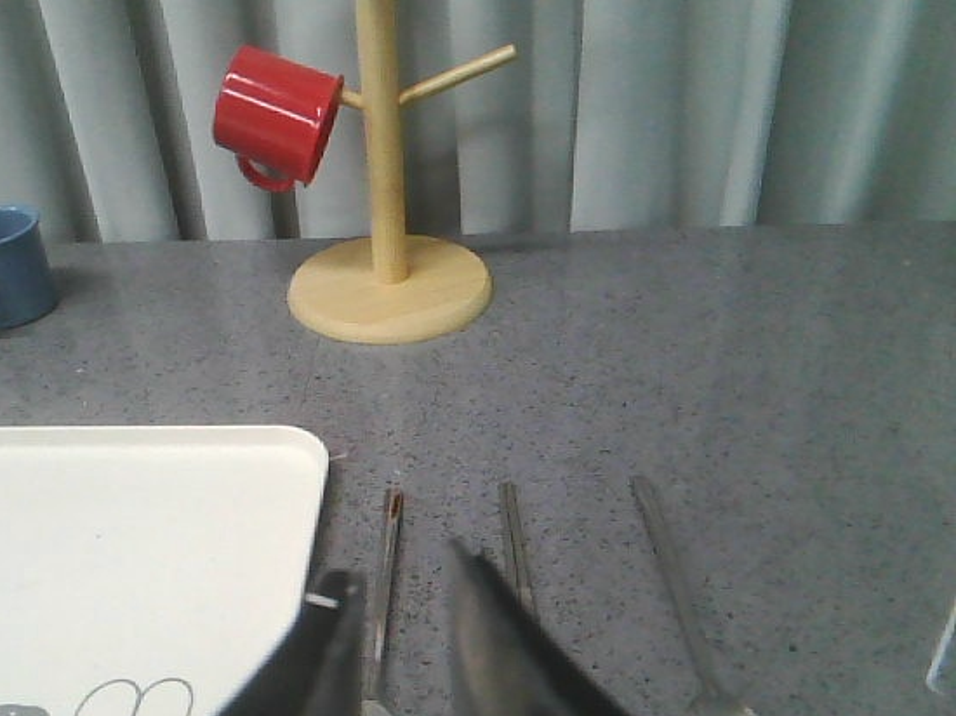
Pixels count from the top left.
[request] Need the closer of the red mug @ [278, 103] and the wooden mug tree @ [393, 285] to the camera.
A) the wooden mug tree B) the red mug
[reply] B) the red mug
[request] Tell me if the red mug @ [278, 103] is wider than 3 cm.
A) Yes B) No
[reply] A) Yes
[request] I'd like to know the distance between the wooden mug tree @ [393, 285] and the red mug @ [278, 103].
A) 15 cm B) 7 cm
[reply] A) 15 cm
